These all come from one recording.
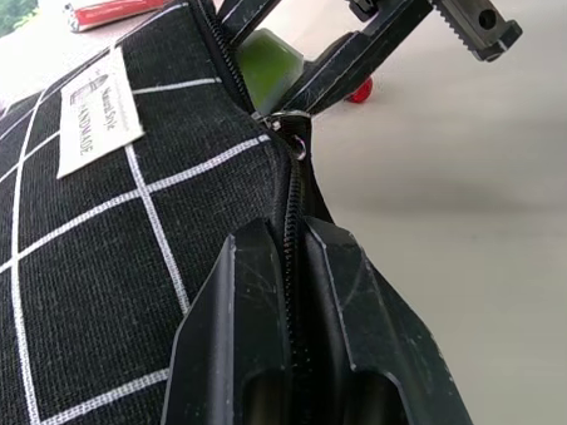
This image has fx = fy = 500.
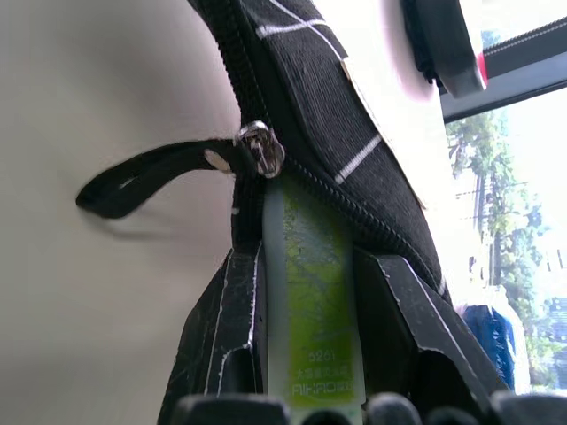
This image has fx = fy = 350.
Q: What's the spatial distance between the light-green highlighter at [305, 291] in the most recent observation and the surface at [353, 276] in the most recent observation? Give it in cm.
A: 1.3 cm
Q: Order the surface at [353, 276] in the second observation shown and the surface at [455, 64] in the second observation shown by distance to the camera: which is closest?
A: the surface at [353, 276] in the second observation shown
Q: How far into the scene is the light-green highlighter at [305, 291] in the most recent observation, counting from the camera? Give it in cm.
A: 8.3 cm
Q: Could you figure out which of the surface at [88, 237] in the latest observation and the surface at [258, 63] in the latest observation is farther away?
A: the surface at [88, 237] in the latest observation
